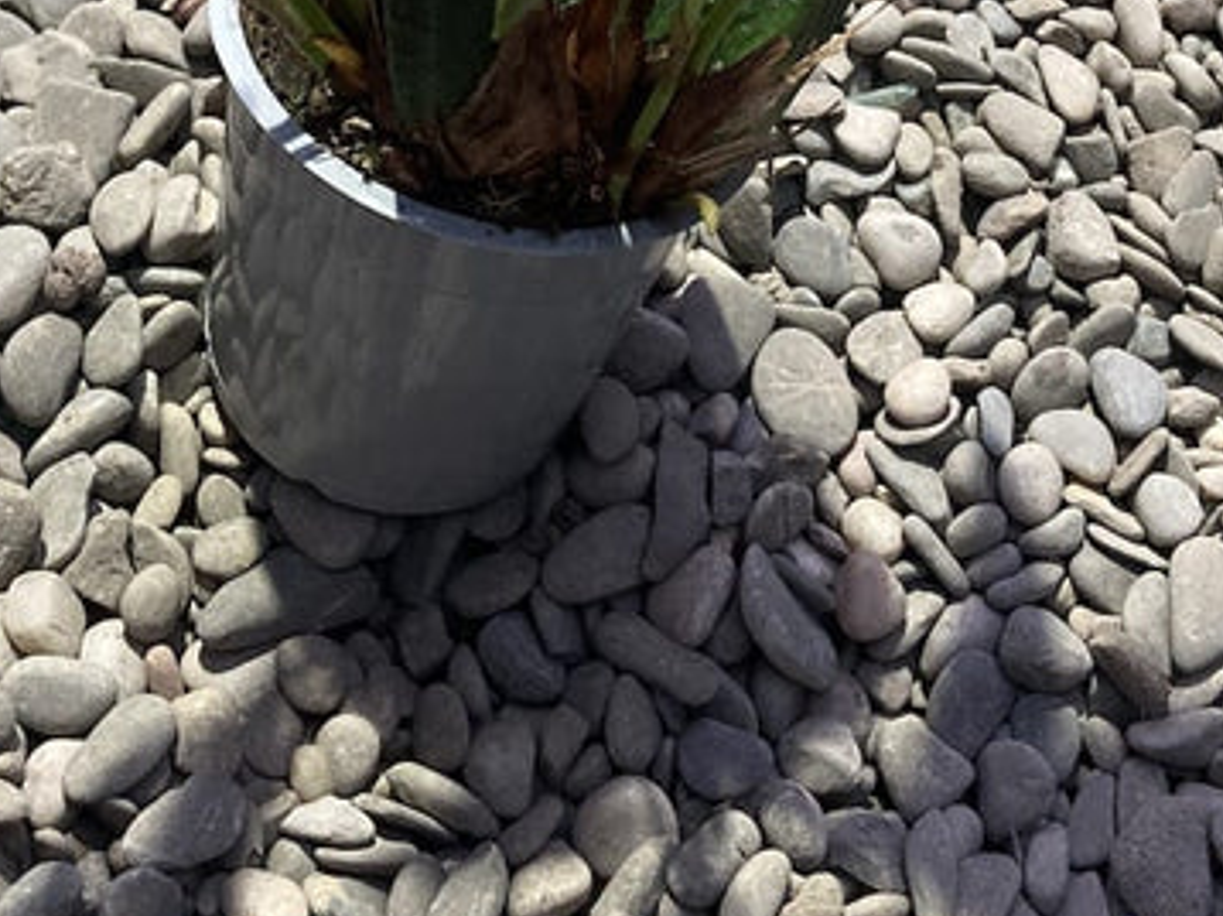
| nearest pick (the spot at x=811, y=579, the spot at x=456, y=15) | The spot at x=456, y=15. |
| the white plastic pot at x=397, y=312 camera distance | 82.4cm. |
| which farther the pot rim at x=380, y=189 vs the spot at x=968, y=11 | The spot at x=968, y=11. |
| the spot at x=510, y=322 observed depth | 82.0cm. |
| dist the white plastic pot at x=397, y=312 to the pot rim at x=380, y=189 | 3.6cm. |
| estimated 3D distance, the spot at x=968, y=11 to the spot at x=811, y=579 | 16.8cm. |
